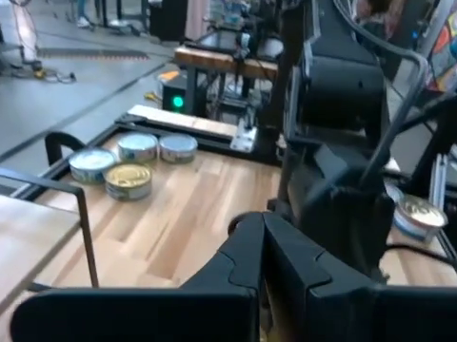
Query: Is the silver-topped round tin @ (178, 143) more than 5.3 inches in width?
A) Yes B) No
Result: B
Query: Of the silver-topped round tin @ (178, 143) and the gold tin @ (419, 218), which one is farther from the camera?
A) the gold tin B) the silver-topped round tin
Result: B
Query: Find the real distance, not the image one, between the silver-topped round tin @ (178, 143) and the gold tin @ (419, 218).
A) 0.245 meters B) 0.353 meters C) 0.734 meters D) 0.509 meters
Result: D
